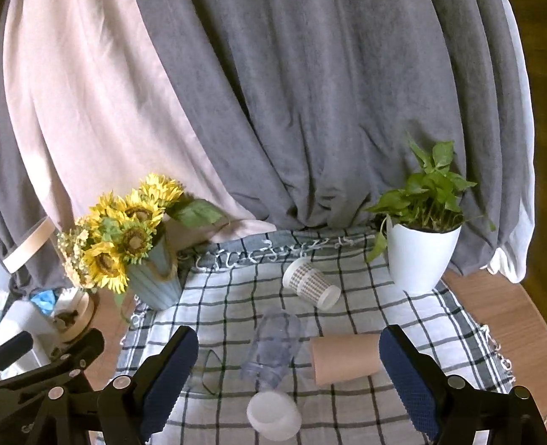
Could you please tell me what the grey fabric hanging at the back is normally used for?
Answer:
It is a curtain, normally used to cover a window for privacy and to block light.
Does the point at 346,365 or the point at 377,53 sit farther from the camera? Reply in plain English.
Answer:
My answer is the point at 377,53.
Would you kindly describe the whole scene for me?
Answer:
A table with a checked cloth stands in front of grey and pale pink curtains. Several small items lie on the cloth, with a bunch of yellow flowers on the left and a leafy potted plant on the right. Black gripper parts show at the lower edges of the view.
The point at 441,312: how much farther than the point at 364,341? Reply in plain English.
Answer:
by 0.061 meters
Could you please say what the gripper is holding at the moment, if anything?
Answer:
Nothing, it appears empty.
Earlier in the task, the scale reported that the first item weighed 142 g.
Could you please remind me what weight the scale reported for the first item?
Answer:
142 g
